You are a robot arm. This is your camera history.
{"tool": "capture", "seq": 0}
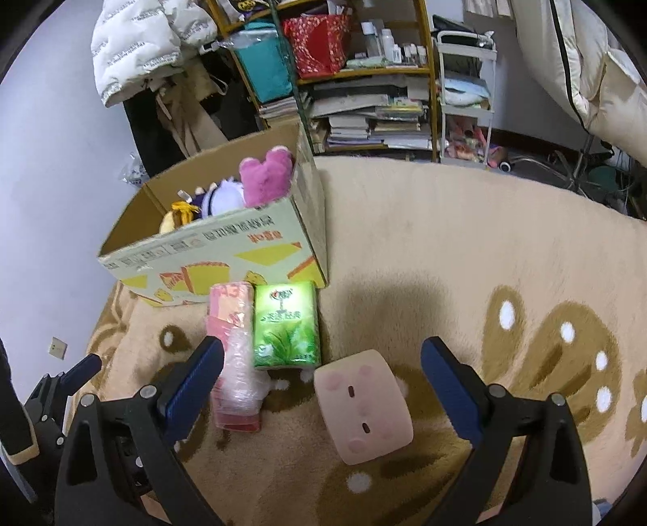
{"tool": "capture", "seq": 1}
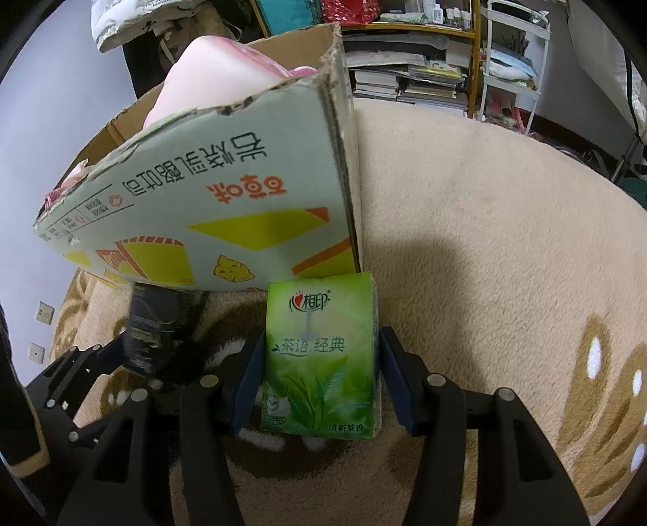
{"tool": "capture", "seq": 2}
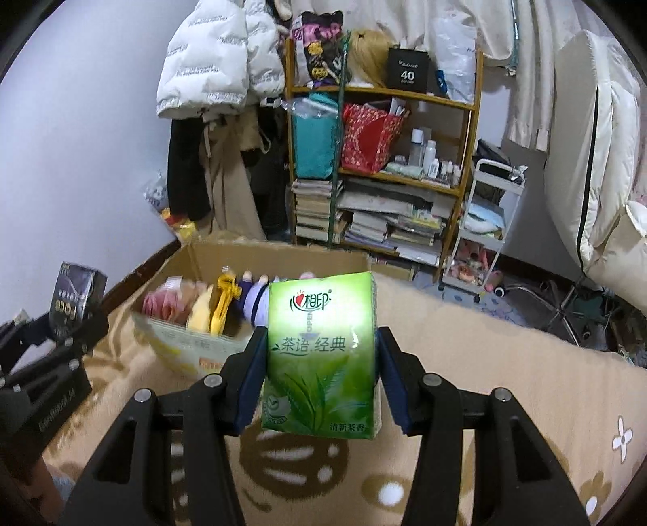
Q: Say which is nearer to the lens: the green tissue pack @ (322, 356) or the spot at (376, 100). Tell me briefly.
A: Pretty sure it's the green tissue pack @ (322, 356).
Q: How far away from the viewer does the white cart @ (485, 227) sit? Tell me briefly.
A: About 77.8 cm.
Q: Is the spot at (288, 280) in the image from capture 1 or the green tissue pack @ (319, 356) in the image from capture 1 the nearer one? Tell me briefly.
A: The green tissue pack @ (319, 356) in the image from capture 1, by the look of it.
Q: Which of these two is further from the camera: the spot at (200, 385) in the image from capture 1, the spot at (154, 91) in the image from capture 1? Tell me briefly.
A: The spot at (154, 91) in the image from capture 1 is farther.
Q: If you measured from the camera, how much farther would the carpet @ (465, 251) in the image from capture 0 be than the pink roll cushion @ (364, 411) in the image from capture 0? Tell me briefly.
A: Something like 9.6 cm.
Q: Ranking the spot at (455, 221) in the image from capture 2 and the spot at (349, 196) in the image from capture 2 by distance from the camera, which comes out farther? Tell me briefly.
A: The spot at (349, 196) in the image from capture 2.
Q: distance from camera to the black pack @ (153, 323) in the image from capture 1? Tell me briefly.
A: 13.7 cm or so.
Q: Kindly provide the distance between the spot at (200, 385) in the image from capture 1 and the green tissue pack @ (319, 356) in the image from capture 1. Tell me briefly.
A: About 5.0 cm, straight-line.
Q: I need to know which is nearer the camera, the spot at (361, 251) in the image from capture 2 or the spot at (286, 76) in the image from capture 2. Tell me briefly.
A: The spot at (286, 76) in the image from capture 2, it seems.
